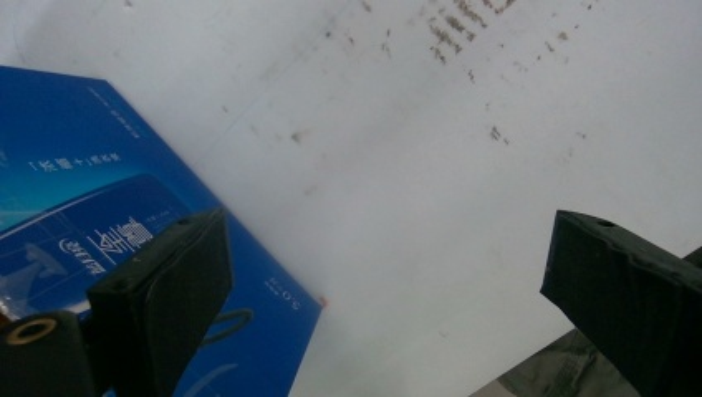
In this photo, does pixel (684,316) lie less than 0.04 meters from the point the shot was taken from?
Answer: No
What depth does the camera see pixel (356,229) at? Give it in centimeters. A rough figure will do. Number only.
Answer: 28
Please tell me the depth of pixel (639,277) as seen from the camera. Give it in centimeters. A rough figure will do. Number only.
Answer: 7
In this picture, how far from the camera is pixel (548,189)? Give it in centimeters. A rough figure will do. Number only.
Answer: 26
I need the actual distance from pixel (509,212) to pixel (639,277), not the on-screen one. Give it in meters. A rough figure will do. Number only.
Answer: 0.21
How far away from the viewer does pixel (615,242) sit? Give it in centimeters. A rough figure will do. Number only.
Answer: 7
